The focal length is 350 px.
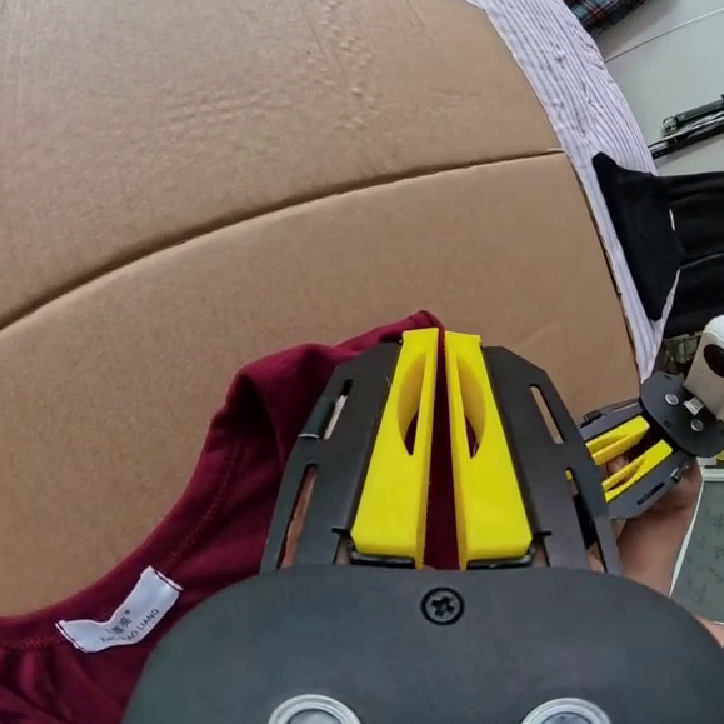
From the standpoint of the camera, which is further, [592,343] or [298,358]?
[592,343]

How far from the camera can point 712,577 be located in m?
1.536

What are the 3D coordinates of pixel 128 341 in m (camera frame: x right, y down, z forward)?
(-0.189, -0.013, 0.256)

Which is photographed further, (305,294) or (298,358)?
(305,294)

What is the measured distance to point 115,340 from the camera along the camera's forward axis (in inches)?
9.86

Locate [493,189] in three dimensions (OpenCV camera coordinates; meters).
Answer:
(0.204, -0.280, 0.500)

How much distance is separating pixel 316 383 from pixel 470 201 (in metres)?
0.364

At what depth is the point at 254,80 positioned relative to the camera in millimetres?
310

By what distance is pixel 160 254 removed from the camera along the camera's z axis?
271mm

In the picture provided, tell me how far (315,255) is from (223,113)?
181 mm

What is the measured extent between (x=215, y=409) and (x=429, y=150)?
1.384 feet

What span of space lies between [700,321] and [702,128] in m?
1.590

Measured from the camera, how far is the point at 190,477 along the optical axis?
27.0 centimetres

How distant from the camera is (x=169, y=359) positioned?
0.272 metres

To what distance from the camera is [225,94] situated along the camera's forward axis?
0.295 metres

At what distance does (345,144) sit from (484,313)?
0.934 ft

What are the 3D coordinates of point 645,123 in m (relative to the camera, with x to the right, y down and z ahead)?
(2.217, -1.952, 1.809)

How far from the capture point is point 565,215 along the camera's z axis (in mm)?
620

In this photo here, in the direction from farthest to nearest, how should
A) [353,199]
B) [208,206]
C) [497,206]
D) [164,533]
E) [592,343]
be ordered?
[592,343] → [497,206] → [353,199] → [208,206] → [164,533]

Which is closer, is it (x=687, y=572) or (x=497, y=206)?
(x=497, y=206)

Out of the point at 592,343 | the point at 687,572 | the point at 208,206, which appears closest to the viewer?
the point at 208,206

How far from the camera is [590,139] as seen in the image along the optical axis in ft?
2.776

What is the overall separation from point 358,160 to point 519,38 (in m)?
0.932
